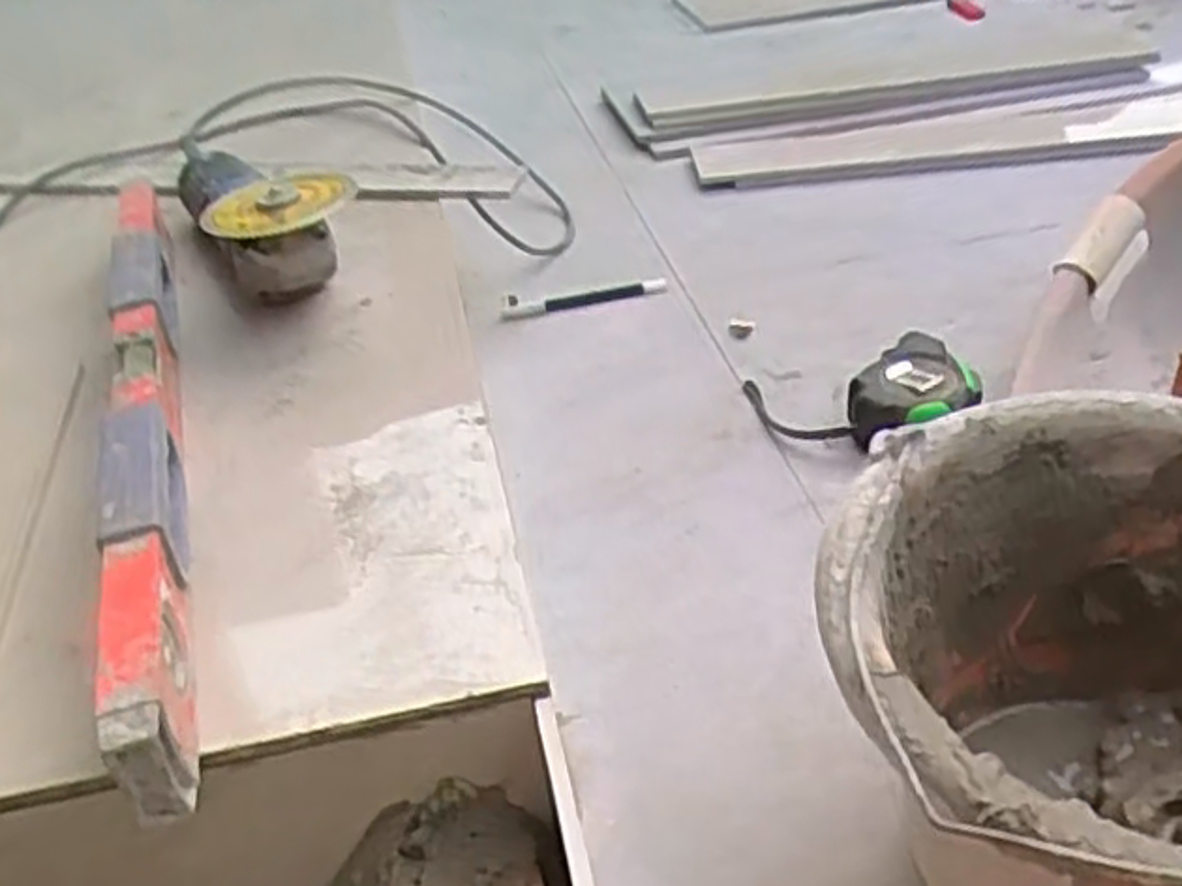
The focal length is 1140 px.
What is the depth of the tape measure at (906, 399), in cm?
78.4
